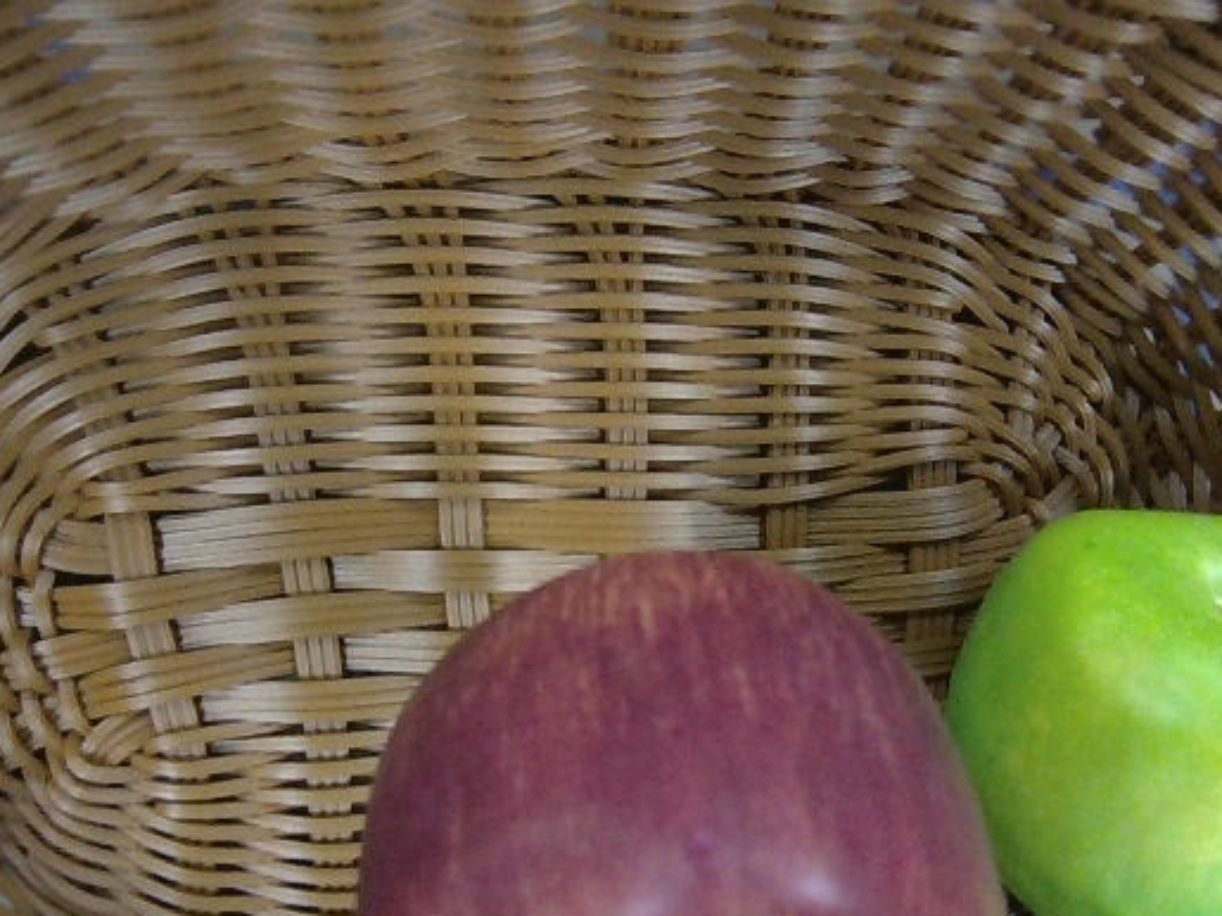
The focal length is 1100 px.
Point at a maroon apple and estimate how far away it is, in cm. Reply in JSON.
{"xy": [682, 888], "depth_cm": 9.3}
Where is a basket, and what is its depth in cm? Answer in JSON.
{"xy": [269, 333], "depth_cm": 21.3}
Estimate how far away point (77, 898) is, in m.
0.227
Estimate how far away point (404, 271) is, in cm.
21.8
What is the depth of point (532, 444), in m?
0.224
